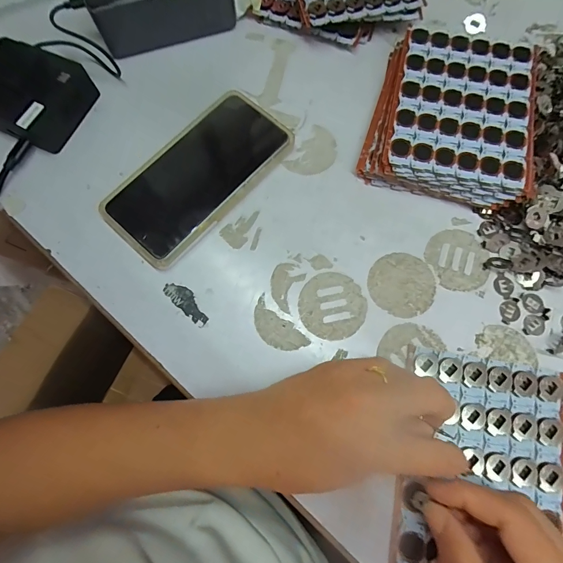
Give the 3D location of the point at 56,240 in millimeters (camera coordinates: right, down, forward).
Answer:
(-193, -35, 298)

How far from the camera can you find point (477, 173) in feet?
0.917

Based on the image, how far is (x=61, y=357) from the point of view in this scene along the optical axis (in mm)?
658

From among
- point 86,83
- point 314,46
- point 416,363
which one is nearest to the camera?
point 416,363

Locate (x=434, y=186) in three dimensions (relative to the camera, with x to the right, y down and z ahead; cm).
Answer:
(12.8, -8.0, 29.2)

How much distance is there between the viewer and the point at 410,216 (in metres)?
0.303

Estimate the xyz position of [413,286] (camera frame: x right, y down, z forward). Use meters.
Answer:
(0.109, 0.005, 0.286)

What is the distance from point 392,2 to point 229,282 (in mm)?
307

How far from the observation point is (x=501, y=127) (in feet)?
0.962

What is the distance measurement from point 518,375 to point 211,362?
231mm

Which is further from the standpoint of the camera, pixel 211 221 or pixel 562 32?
pixel 562 32

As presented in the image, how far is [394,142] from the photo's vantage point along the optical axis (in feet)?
0.943

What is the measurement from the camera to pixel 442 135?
291mm

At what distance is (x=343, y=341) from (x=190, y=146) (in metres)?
0.220

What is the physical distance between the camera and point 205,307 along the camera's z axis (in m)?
0.281

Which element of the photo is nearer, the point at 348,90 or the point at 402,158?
the point at 402,158

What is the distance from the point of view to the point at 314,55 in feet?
1.160

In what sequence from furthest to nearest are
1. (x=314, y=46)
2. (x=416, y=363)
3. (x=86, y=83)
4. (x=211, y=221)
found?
(x=314, y=46), (x=86, y=83), (x=211, y=221), (x=416, y=363)

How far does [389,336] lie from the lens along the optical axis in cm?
27.5

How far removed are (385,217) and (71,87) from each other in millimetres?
303

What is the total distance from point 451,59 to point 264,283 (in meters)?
0.263

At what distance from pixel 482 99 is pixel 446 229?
4.62 inches

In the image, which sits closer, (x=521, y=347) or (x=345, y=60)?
(x=521, y=347)
